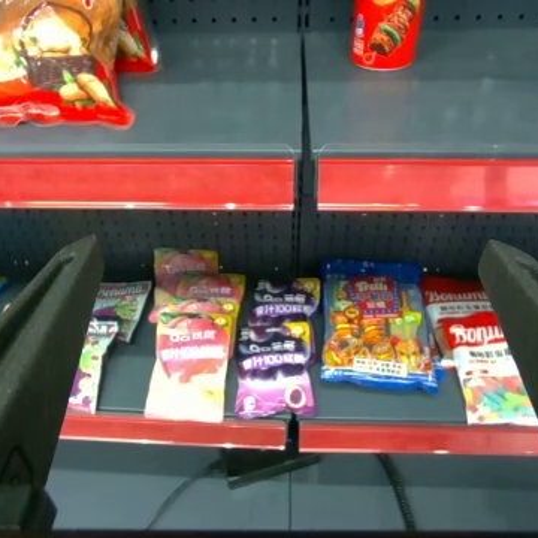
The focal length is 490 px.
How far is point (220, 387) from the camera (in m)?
0.685
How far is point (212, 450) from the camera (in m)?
1.026
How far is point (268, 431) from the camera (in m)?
0.661
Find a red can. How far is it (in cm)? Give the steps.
Position in the image: (386, 21)
Edge pixels: (353, 35), (417, 35)
Apparent size = 417 - 353 = 64 px
Physical size ≈ 6.2 cm
Distance from the camera = focal length * physical size / apparent size = 490 * 6.2 / 64 = 47.5 cm
